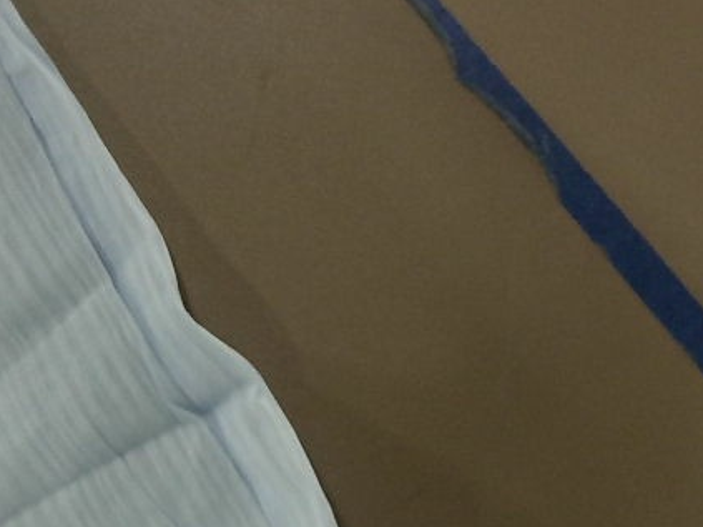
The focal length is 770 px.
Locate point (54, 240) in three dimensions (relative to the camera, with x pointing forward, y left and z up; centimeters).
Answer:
(20.6, 8.2, 0.6)

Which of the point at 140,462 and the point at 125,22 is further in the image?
the point at 125,22

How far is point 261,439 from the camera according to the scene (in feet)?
0.630

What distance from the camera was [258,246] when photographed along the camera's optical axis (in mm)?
203

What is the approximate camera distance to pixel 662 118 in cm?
19.9

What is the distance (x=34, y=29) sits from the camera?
0.217 metres

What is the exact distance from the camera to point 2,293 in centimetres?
20.5

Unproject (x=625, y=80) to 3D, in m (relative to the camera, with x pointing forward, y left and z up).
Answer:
(0.201, -0.068, 0.046)

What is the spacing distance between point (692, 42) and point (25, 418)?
0.646 feet

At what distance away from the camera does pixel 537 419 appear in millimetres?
191

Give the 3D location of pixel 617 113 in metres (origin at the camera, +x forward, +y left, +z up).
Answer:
(0.200, -0.066, 0.037)

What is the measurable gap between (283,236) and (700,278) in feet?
0.338

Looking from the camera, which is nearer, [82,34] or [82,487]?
[82,487]

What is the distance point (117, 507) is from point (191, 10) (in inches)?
5.36

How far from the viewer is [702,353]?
0.624 feet

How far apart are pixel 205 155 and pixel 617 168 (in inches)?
4.17

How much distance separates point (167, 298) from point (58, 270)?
0.032 meters

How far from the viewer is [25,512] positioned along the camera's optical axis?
0.641 ft

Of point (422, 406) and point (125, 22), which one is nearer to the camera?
point (422, 406)

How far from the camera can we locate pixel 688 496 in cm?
18.5

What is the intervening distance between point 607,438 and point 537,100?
86 mm
